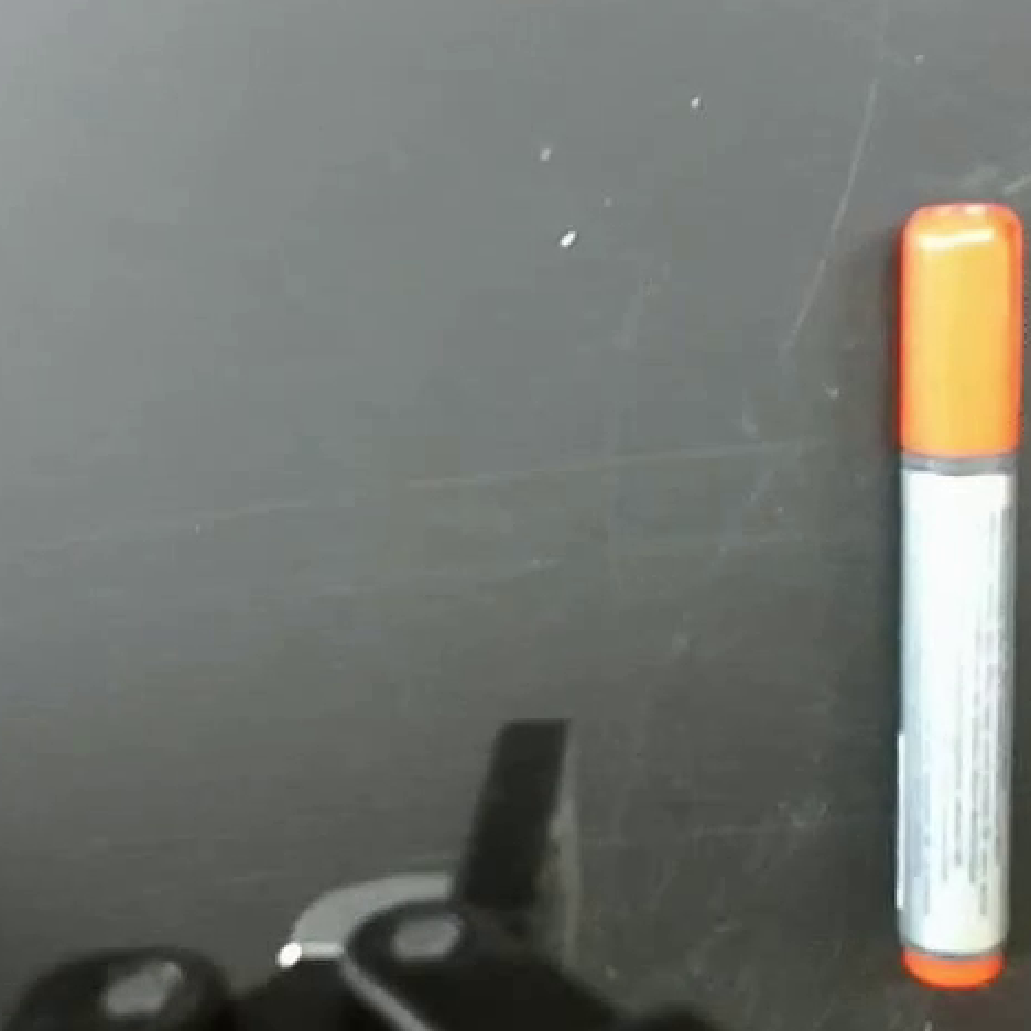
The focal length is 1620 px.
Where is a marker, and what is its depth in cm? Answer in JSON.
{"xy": [957, 382], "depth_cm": 24.4}
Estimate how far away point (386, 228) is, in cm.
24.9
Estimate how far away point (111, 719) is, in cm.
27.1
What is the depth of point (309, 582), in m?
0.265
